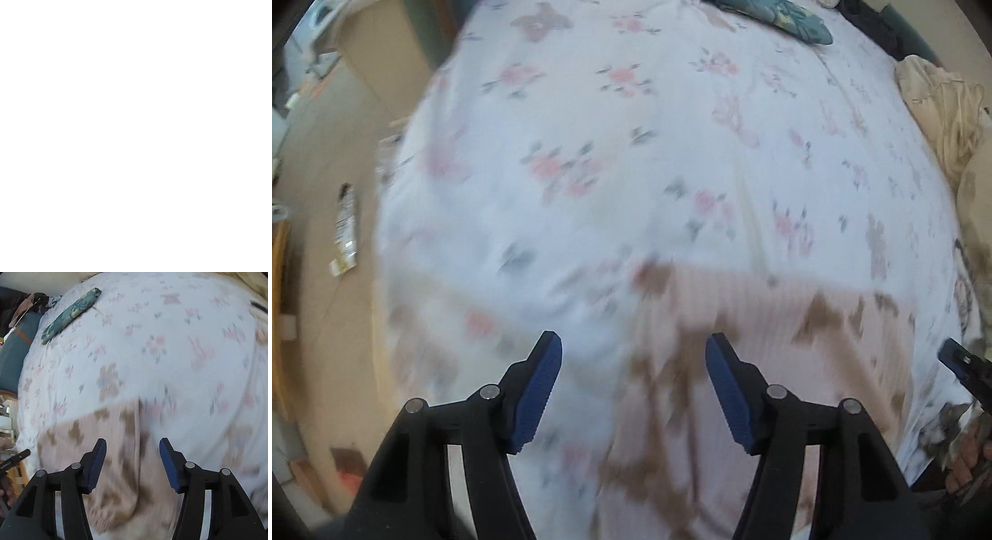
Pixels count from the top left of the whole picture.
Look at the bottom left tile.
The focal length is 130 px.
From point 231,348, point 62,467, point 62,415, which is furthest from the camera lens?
point 62,415

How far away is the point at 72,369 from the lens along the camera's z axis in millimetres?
287

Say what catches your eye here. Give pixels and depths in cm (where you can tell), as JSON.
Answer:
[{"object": "pants", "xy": [118, 447], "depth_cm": 18.6}, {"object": "folded teal patterned cloth", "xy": [71, 315], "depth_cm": 33.7}, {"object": "teal bench", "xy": [11, 354]}]

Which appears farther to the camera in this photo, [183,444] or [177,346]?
[177,346]

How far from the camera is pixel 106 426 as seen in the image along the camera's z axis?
0.204m

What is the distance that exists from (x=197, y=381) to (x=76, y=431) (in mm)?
230

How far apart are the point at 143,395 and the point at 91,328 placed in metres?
0.267

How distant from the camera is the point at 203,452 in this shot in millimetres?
142

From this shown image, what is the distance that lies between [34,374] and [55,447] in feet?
1.143

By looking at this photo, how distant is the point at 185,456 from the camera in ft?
0.500

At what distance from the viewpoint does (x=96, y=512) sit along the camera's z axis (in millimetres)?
169

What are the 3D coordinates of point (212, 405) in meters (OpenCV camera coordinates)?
(0.106, -0.002, 0.149)

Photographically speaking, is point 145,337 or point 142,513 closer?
point 142,513

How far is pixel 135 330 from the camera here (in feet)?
0.752

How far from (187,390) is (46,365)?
45.2cm

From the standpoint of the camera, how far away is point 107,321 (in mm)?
276

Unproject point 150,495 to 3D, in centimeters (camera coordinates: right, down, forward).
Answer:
(2.5, 13.1, 15.3)

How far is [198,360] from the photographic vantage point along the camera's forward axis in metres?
0.166
